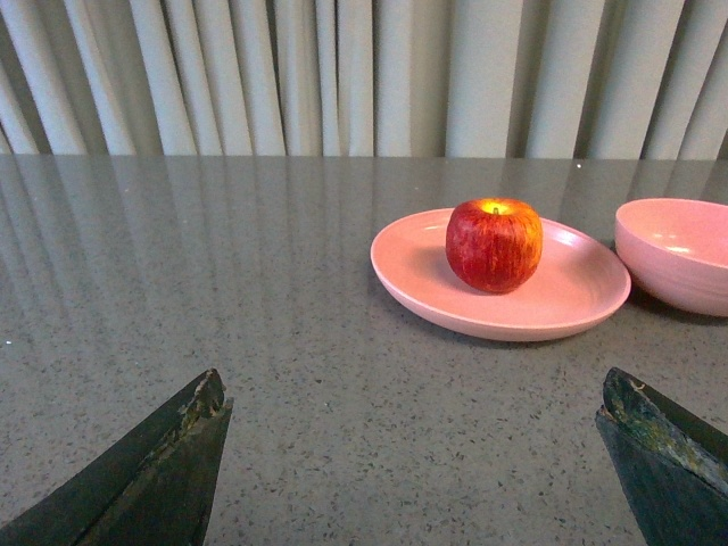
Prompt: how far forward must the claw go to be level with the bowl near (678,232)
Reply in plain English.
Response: About 282 millimeters.

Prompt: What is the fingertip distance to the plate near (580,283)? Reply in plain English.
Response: approx 306 millimeters

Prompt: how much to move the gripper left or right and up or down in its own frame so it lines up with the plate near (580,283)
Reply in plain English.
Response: Go 164 millimeters right and 114 millimeters down.

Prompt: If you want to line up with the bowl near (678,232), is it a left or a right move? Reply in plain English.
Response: Right, I think.

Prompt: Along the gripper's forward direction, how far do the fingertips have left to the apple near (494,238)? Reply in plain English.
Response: 207 millimeters or so.

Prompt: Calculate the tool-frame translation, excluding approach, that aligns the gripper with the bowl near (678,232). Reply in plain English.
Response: Shift 266 millimeters right and 91 millimeters down.

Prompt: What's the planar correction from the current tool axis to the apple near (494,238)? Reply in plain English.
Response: Shift 81 millimeters right and 62 millimeters down.

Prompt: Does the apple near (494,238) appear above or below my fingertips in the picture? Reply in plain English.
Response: The apple near (494,238) appears above the fingertips in the picture.

